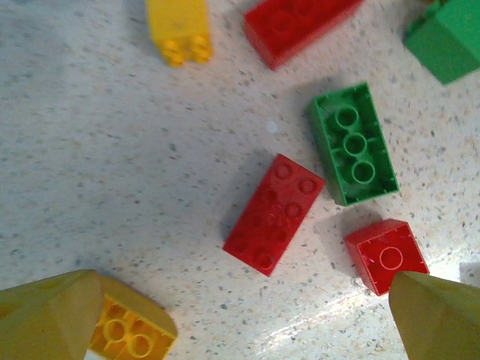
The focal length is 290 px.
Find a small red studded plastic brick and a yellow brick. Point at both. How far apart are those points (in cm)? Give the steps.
Small red studded plastic brick: at (289, 189), depth ≈ 16.4 cm
Yellow brick: at (177, 22), depth ≈ 15.5 cm
Gap across the image ≈ 10.8 cm
Depth gap = 16.4 - 15.5 = 0.9 cm
Distance = √(gap across the image² + depth gap²) = √(10.8² + 0.9²) = 10.8 cm
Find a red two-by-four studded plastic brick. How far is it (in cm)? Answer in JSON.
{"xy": [280, 26], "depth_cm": 16.3}
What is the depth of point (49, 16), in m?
0.187
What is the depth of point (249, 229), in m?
0.164
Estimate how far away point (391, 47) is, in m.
0.183
